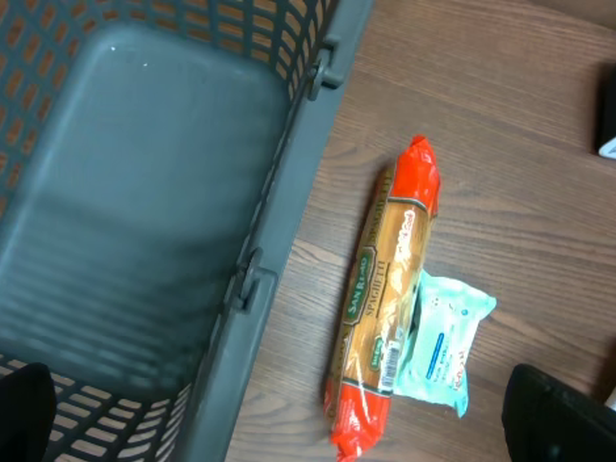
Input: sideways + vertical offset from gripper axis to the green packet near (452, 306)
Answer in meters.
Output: right 0.179 m; down 0.176 m
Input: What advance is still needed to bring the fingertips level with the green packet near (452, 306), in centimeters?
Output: about 28.0 cm
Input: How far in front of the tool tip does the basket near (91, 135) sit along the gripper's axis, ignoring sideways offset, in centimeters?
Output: about 37.1 cm
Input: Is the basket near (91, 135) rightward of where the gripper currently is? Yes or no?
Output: no
